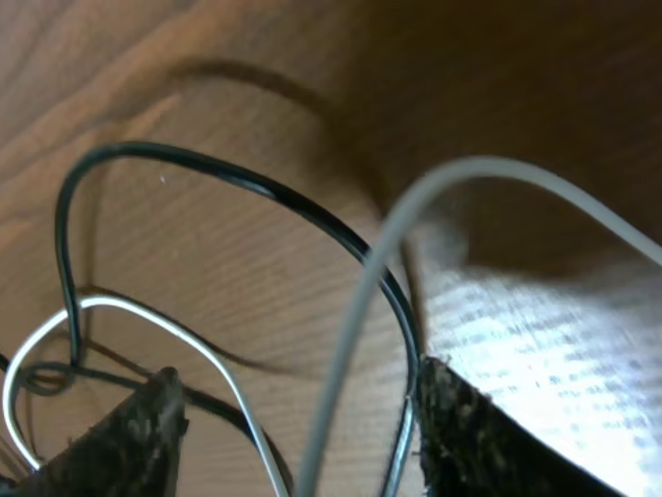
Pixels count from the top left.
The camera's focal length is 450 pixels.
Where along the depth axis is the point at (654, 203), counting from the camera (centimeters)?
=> The point at (654, 203) appears at a camera distance of 10.1 centimeters.
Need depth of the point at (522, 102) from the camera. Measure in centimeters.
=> From the lens, the point at (522, 102) is about 10.5 centimeters away.
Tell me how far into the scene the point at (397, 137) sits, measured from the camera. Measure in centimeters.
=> The point at (397, 137) appears at a camera distance of 11.8 centimeters.
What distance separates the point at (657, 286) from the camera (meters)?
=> From the viewpoint of this photo, the point at (657, 286) is 0.105 meters away.
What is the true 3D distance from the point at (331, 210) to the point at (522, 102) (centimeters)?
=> The direct distance between the point at (331, 210) and the point at (522, 102) works out to 5.5 centimeters.
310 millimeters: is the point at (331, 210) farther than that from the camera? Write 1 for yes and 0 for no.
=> 0
